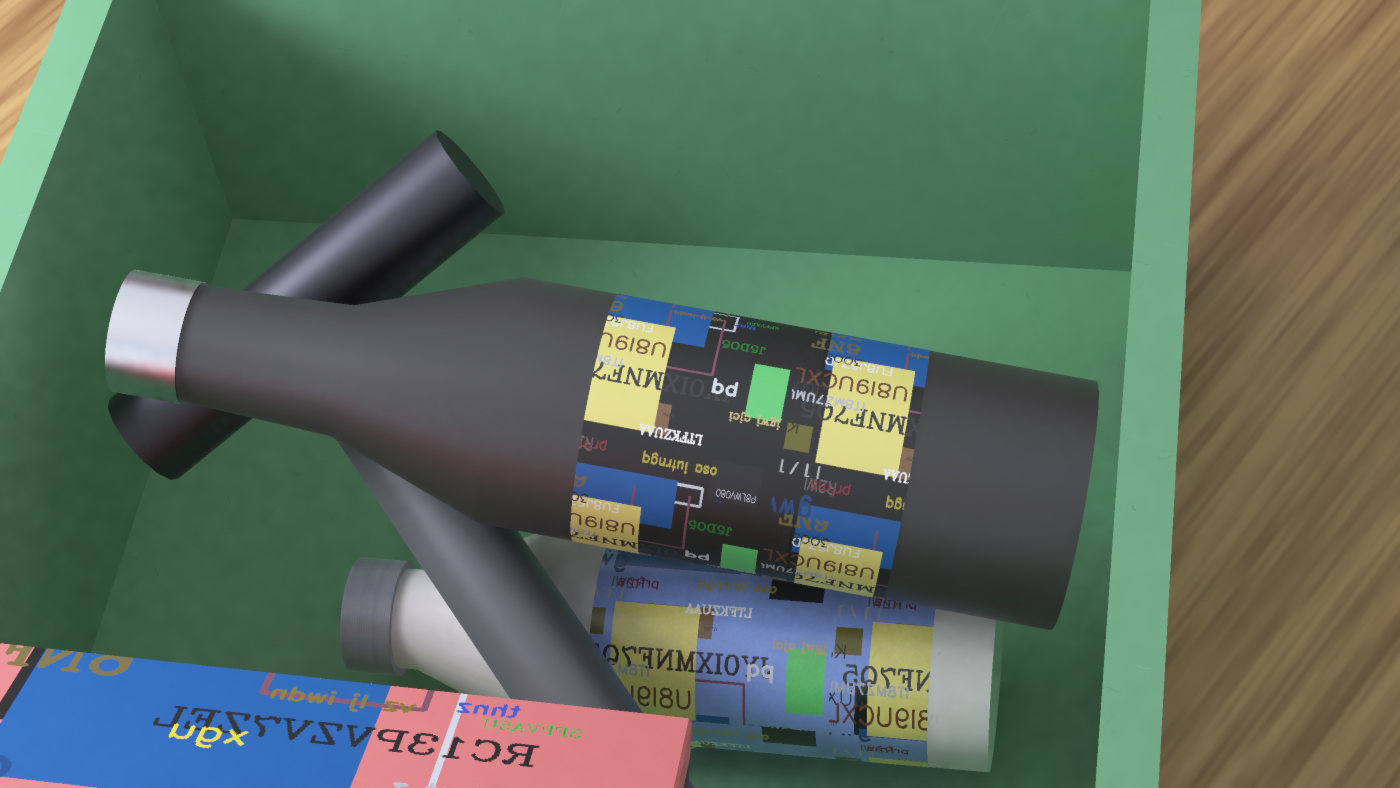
Tell me the distance from the viewpoint to the bottle located at (659,429). Use centimeters. A rough figure will do. Number only.
61
Find the depth of the spot at pixel (1359,339). Use centimeters. A rough figure will do. Number only.
76
Depth estimate for the spot at pixel (1009,85), please. Use centimeters. A rough figure will do. Number only.
73
Is distance camera to the spot at pixel (1089,528) smaller than 100 centimetres?
yes
how far the spot at pixel (994,715) from the bottle located at (659,429)
Use centimeters. A rough figure will do. Number only.
13
Estimate the camera's range to the spot at pixel (994,715). Use centimeters. A rough figure will do. Number only.
68
Say the depth of the spot at pixel (84,378). Use centimeters. A rough figure will do. Number only.
72
Give me the depth of the spot at pixel (441,129). Use centimeters. A rough figure will do. Number only.
78
